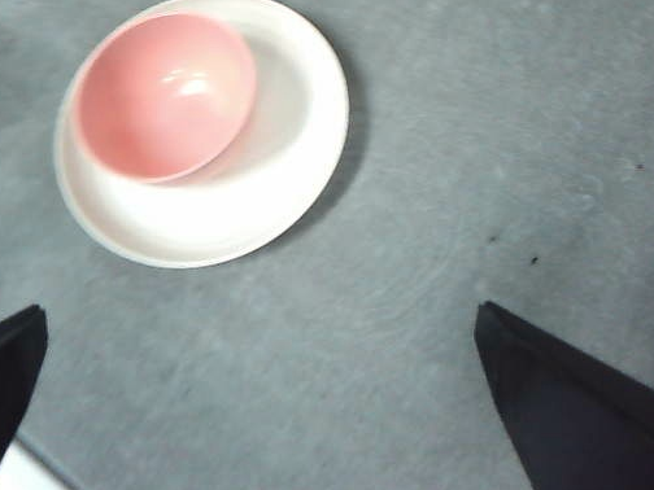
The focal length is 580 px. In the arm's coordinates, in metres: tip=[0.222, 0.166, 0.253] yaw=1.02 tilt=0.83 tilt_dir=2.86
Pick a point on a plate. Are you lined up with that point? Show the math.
Plate: at (208, 217)
Where the gripper would land if lowered straight down: (374, 399)
Offset right in the image ≈ -0.097 m
Offset up in the image ≈ 0.110 m
Image right, in the arm's axes = (cos(yaw), sin(yaw)) = (cos(1.02), sin(1.02)) = (0.523, 0.852)
Image up, in the arm's axes = (-sin(yaw), cos(yaw)) = (-0.852, 0.523)
Move = offset right × image right + offset up × image up = -0.097 × (0.523, 0.852) + 0.110 × (-0.852, 0.523) = (-0.144, -0.025) m
Goal = tip + move = (0.222, 0.166) + (-0.144, -0.025) = (0.078, 0.141) m
Length of the move = √((-0.144)² + (-0.025)²) = 0.146 m
Lined up (within 0.02 m)? 0.146 ≥ 0.02, so no
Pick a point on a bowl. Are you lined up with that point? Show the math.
Bowl: at (165, 87)
Where the gripper would land if lowered straight down: (374, 399)
Offset right in the image ≈ -0.126 m
Offset up in the image ≈ 0.203 m
Image right, in the arm's axes = (cos(yaw), sin(yaw)) = (cos(1.02), sin(1.02)) = (0.523, 0.852)
Image up, in the arm's axes = (-sin(yaw), cos(yaw)) = (-0.852, 0.523)
Move = offset right × image right + offset up × image up = -0.126 × (0.523, 0.852) + 0.203 × (-0.852, 0.523) = (-0.239, -0.001) m
Goal = tip + move = (0.222, 0.166) + (-0.239, -0.001) = (-0.017, 0.165) m
Length of the move = √((-0.239)² + (-0.001)²) = 0.239 m
Lined up (within 0.02 m)? 0.239 ≥ 0.02, so no
